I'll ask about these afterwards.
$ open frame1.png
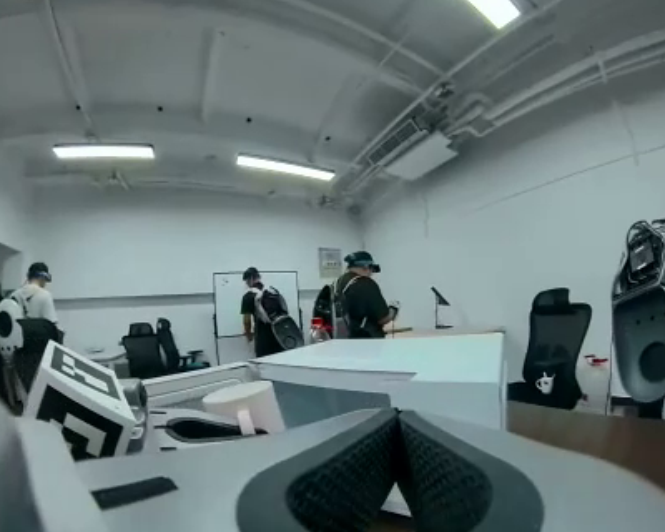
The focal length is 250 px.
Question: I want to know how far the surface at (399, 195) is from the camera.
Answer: roughly 395 centimeters

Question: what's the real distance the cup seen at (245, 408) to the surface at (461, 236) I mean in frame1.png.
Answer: roughly 310 centimeters

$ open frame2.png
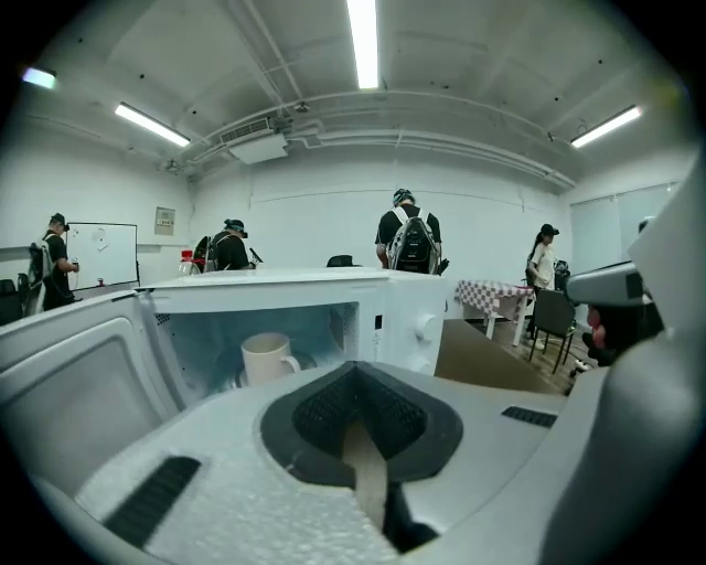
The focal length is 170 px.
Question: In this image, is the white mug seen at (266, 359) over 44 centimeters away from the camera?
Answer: no

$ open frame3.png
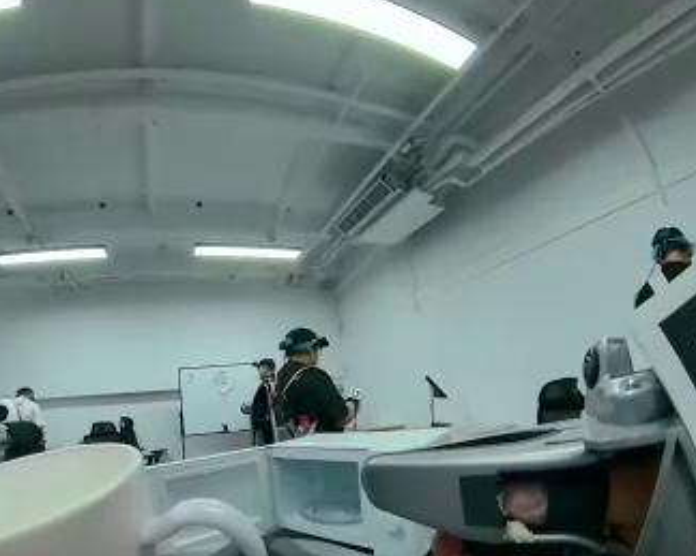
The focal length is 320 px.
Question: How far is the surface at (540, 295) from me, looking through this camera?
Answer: roughly 272 centimeters

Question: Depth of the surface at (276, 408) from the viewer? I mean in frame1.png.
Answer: roughly 27 centimeters

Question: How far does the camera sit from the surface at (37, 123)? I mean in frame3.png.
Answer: roughly 192 centimeters

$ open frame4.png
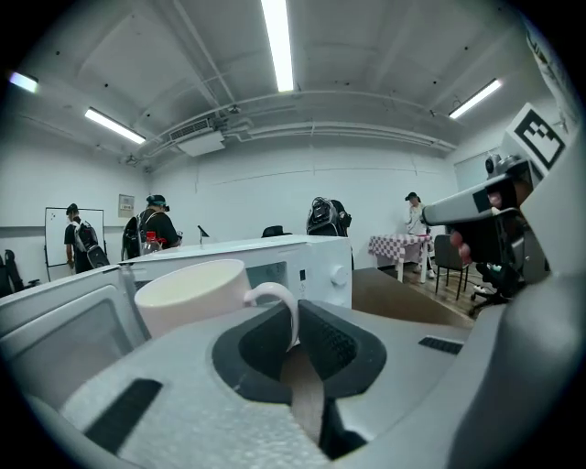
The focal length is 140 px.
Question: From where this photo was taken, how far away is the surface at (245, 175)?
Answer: roughly 264 centimeters

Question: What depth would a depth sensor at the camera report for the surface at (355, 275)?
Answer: roughly 70 centimeters

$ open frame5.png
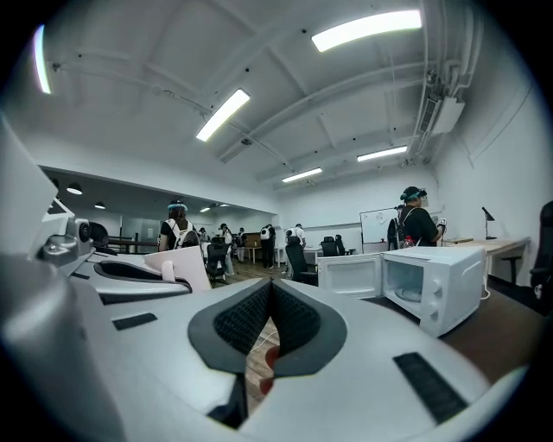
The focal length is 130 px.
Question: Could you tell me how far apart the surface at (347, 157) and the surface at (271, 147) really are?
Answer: roughly 220 centimeters

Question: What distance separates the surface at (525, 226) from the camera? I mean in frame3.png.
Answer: roughly 290 centimeters

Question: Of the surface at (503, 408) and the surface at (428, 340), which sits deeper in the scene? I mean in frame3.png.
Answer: the surface at (428, 340)

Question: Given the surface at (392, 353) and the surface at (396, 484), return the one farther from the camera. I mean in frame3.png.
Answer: the surface at (392, 353)

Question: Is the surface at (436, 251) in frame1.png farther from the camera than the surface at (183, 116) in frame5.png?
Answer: yes

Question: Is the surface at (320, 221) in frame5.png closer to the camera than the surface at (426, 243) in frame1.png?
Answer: no

